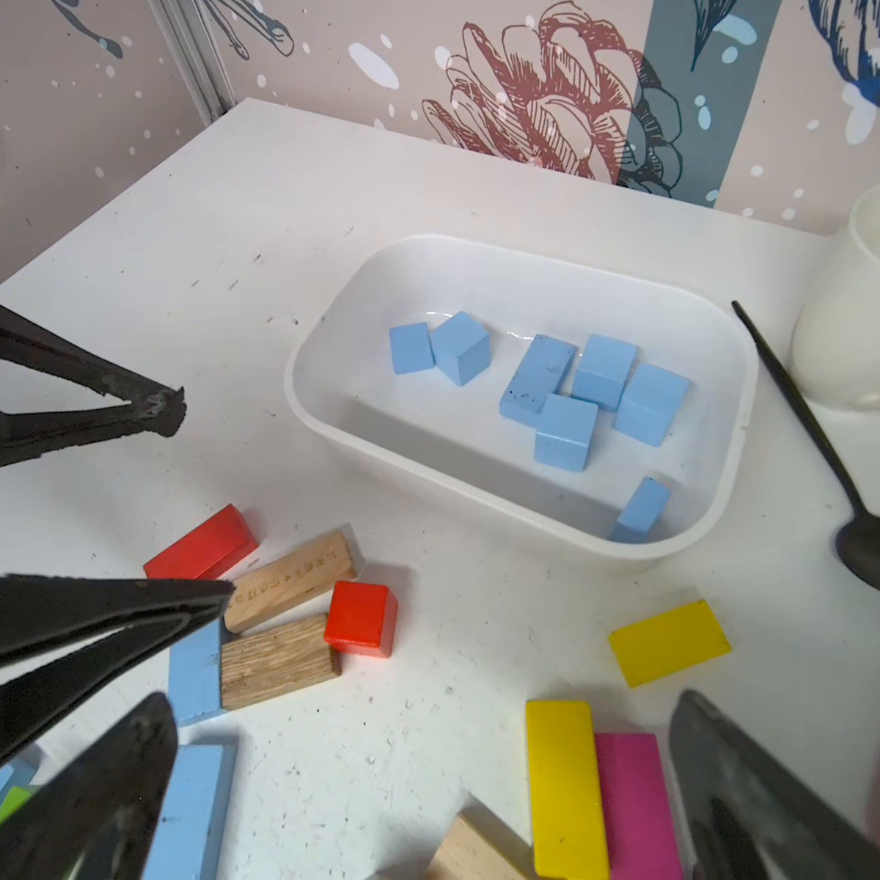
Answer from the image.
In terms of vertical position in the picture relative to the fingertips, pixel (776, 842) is further down.
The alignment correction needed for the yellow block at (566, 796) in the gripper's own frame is 58 mm to the right and 127 mm down.
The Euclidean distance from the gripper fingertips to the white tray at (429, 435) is 245 mm.
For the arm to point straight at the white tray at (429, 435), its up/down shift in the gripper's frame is 62 mm down.
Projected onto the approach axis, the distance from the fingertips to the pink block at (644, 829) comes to 52 mm.
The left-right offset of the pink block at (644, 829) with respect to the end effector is 90 mm to the right.
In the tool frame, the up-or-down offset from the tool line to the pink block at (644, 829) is 139 mm down.
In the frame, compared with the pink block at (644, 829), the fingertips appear higher.
